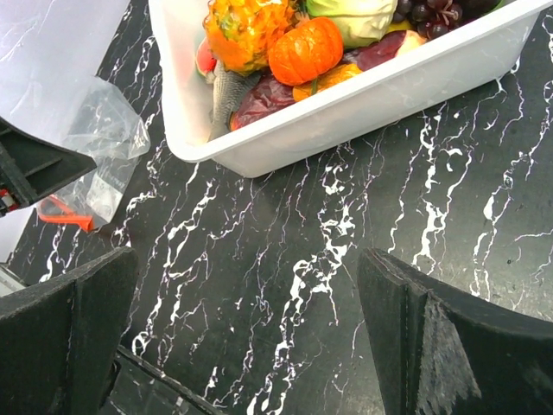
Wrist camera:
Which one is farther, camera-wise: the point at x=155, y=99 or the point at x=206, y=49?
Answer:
point at x=155, y=99
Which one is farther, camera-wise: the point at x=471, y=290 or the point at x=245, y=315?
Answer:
point at x=245, y=315
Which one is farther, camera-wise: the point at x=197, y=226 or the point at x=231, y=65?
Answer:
point at x=197, y=226
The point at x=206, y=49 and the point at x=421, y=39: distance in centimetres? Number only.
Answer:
29.5
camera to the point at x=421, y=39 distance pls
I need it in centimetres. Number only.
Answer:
43.3
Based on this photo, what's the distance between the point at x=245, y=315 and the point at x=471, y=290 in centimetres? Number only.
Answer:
27.0
